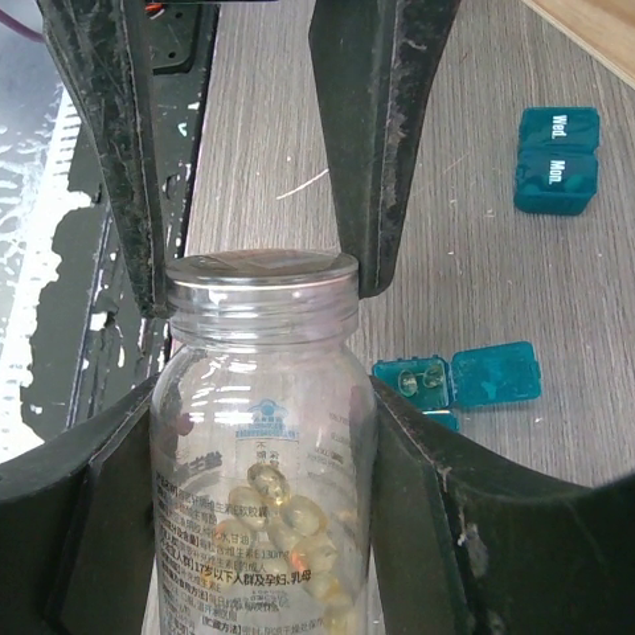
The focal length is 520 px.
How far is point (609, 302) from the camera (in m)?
0.275
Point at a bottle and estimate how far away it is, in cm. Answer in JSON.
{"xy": [262, 430], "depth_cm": 9.5}
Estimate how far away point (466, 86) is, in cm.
33.6
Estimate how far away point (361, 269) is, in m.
0.106
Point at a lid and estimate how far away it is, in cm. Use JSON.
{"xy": [488, 376], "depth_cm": 25.4}
